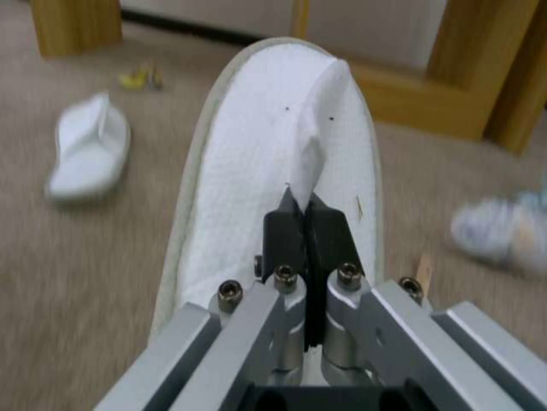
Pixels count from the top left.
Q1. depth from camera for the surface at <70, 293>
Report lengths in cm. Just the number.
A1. 28.1

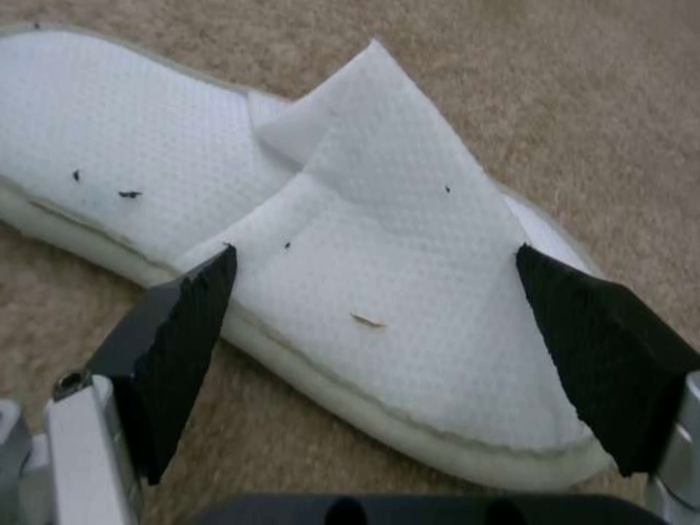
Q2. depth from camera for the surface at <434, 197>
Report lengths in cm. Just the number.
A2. 14.4

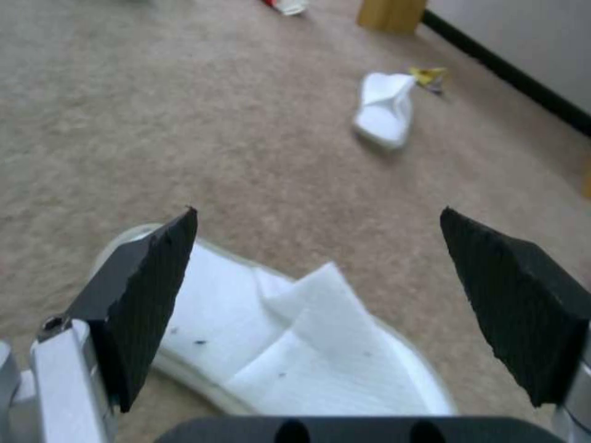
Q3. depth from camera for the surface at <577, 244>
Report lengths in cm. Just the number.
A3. 48.9

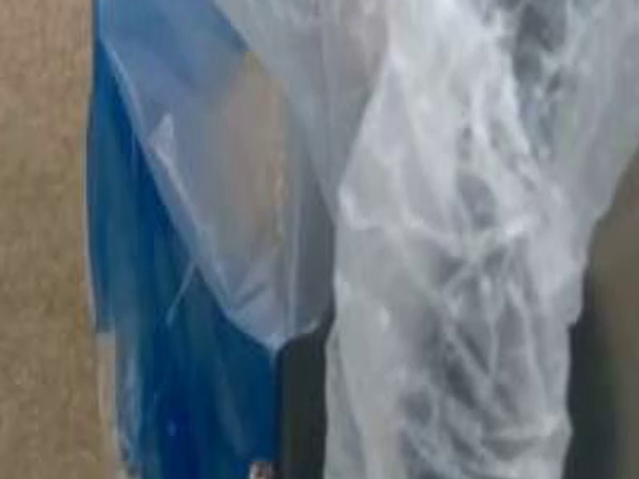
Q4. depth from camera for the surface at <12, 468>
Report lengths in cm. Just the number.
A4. 39.0

